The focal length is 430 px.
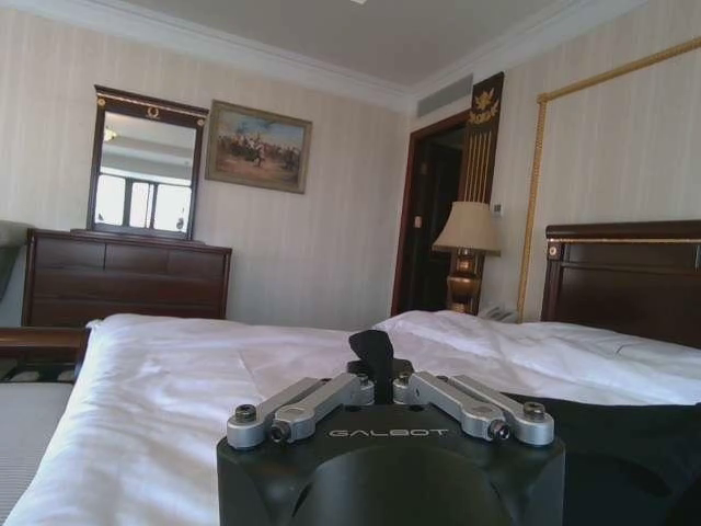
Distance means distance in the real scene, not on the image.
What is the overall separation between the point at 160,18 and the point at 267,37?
75.6 cm

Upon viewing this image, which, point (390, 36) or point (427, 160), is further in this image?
point (427, 160)

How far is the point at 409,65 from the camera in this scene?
346.7 cm

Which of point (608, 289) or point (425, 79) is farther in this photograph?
point (425, 79)

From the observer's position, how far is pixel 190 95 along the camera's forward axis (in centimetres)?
320.8

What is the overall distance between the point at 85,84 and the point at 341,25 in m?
1.80

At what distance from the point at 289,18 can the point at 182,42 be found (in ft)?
2.80

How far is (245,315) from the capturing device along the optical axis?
3.48m

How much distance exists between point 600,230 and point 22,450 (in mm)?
2316

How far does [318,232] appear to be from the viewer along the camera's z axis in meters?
3.69

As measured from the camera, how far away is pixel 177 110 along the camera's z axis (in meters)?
3.10

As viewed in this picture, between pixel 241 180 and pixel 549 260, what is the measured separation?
2298 mm

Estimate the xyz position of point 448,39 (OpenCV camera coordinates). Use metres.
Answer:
(0.675, -1.624, 3.042)

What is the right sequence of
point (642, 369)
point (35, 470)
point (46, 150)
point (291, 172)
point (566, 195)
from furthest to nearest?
point (291, 172) → point (46, 150) → point (566, 195) → point (642, 369) → point (35, 470)

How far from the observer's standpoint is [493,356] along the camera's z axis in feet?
4.49

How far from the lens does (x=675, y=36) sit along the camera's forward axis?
1950 mm

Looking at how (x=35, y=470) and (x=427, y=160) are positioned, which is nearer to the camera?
(x=35, y=470)

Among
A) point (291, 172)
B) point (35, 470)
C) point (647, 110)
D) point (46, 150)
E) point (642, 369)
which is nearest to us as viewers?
point (35, 470)

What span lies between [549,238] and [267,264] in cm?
211.8

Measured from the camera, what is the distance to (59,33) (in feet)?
9.38

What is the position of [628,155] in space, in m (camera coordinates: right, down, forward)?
(1.338, -0.556, 2.088)

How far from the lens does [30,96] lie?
281.7 cm

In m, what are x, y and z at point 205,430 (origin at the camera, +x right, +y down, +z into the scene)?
(-0.221, 0.240, 0.643)
